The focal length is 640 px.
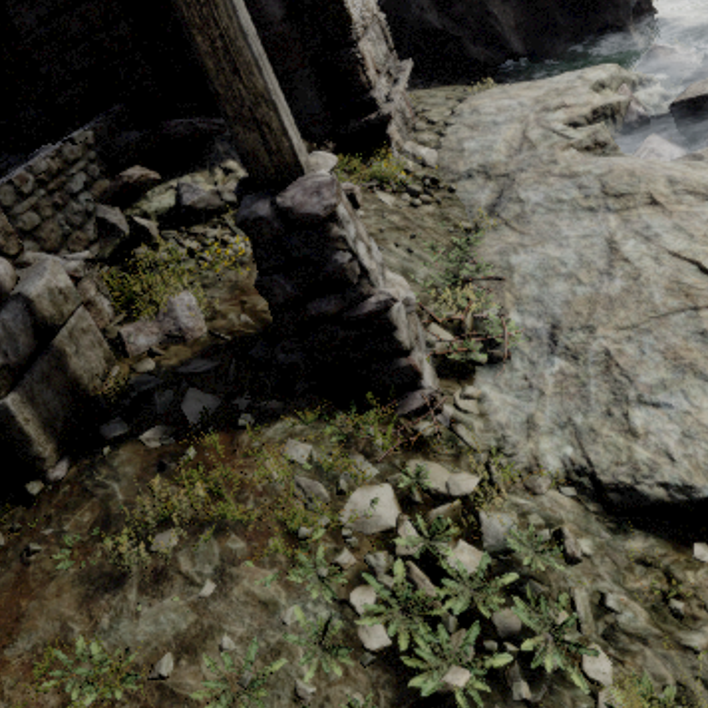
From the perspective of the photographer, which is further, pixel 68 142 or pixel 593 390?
pixel 68 142

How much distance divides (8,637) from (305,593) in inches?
47.7

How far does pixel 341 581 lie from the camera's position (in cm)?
280

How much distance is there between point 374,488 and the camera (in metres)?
3.18

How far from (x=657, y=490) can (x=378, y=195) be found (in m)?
3.73

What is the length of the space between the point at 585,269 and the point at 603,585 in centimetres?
229

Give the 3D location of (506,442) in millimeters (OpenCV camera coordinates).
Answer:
(775, 425, 3669)

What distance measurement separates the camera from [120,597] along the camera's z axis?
2.74 metres

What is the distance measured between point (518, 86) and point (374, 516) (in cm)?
740

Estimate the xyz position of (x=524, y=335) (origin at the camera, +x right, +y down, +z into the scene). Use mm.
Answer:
(1064, -169, 4347)

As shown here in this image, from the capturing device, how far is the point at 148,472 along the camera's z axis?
3.25m

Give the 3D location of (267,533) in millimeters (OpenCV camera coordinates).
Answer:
(-408, 768, 2977)

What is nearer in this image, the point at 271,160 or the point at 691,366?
the point at 271,160

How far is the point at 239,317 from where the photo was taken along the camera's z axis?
4.29 m

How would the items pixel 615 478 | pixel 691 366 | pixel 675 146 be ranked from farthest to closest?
pixel 675 146 → pixel 691 366 → pixel 615 478

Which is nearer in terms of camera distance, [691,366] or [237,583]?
[237,583]

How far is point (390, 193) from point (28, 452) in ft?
14.0

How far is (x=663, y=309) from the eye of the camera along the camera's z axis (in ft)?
13.1

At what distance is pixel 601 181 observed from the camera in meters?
5.48

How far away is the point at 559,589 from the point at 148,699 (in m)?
1.66

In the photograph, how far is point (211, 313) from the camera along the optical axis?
4367 millimetres

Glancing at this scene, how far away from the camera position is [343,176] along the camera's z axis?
21.0 ft

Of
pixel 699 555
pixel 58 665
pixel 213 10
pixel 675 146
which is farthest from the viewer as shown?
pixel 675 146
